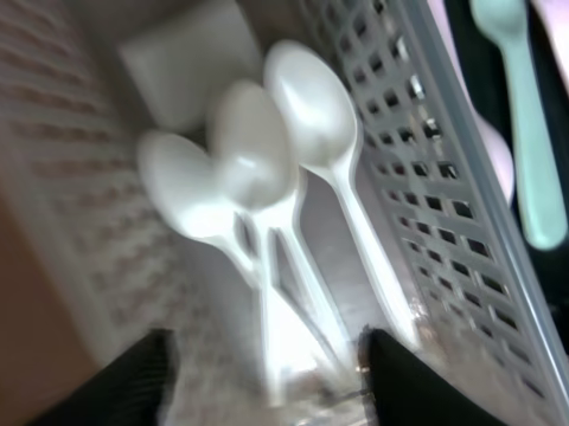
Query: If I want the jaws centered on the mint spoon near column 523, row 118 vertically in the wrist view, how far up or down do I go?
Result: 32 millimetres up
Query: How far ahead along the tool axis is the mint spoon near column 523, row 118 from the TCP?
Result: approximately 116 millimetres
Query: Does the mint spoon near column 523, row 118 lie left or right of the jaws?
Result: right
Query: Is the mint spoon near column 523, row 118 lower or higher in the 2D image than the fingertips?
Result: higher
